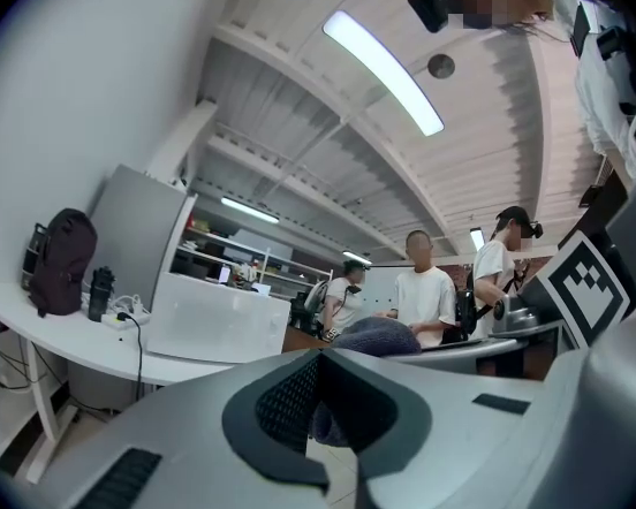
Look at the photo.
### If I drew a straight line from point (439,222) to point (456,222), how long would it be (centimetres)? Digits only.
61

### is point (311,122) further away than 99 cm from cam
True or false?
True.

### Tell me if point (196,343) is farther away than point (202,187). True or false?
False.

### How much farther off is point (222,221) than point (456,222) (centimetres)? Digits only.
101

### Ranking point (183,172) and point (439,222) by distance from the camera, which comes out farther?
point (439,222)

